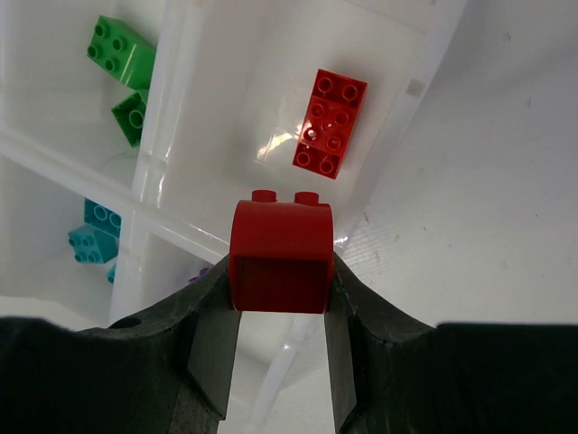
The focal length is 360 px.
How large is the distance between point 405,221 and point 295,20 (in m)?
0.155

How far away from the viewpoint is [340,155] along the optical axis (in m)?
0.230

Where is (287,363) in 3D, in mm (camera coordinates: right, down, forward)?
(-5, 92, 220)

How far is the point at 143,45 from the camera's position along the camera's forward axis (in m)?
0.251

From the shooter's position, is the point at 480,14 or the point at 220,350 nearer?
the point at 220,350

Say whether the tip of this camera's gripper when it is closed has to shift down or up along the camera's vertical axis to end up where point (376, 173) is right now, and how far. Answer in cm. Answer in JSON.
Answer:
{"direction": "up", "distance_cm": 3.9}

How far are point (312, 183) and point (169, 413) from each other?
20.5 cm

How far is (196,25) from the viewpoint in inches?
6.81

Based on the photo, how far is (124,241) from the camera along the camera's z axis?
0.222m

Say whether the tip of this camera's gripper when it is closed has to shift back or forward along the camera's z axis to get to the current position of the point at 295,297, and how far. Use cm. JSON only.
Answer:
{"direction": "back", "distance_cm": 3.6}

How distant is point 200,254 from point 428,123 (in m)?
0.165

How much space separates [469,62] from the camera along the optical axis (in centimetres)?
21.1

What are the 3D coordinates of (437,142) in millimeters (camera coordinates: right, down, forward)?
(93, -48, 231)

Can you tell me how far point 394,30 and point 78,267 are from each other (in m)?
0.345

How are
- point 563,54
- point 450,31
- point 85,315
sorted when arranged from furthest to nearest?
point 85,315, point 563,54, point 450,31

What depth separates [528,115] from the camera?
0.694 feet

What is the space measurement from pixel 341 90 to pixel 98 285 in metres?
0.297

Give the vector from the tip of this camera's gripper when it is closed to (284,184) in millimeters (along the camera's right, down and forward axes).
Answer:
(-4, -41, 118)

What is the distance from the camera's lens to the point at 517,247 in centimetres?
23.8

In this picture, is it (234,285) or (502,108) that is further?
(502,108)

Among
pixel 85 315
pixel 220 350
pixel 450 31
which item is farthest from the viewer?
pixel 85 315

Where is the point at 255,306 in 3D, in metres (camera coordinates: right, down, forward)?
(-0.013, 0.030, 0.116)

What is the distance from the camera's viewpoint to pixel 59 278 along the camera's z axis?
0.330 metres

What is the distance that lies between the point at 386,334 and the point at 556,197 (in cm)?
21.7

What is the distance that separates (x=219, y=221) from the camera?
240 mm

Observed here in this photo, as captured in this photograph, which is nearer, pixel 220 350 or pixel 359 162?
pixel 220 350

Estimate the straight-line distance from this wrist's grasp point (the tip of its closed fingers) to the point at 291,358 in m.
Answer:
0.098
